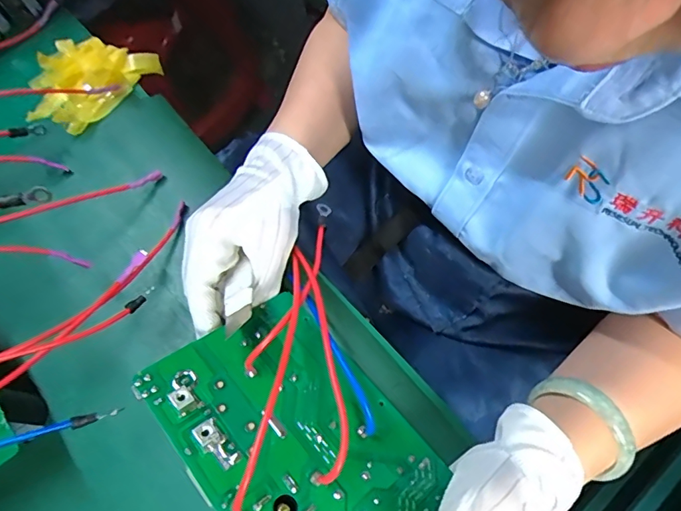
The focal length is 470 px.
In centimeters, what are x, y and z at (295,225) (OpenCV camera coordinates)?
(-3.2, -2.1, 32.8)

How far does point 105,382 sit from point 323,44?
334mm

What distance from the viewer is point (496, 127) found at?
0.937 ft

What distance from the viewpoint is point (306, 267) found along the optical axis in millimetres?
319

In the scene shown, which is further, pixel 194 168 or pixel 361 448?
pixel 194 168

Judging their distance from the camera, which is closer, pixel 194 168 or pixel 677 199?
pixel 677 199

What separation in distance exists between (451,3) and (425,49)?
5.4 cm

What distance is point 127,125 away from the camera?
413 mm

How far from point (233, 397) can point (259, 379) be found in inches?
0.71

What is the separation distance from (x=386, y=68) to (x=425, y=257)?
0.18 meters

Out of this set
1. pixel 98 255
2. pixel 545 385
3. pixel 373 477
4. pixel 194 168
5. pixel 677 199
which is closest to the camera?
pixel 677 199

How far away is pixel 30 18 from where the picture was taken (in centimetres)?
47.7

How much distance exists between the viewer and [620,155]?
0.769 feet

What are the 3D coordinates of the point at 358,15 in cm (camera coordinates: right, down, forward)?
(1.3, -17.2, 33.7)

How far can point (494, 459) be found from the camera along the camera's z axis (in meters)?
0.26

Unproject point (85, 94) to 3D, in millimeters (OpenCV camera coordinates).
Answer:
(-227, -143, 418)

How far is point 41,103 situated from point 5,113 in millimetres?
29

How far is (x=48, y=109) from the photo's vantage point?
436mm

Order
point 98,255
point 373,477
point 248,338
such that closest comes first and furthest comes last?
point 373,477
point 248,338
point 98,255

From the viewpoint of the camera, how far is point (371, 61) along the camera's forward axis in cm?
33.4

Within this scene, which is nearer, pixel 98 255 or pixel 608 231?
pixel 608 231

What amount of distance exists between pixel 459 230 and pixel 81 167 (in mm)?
324

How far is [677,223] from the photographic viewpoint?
0.788ft
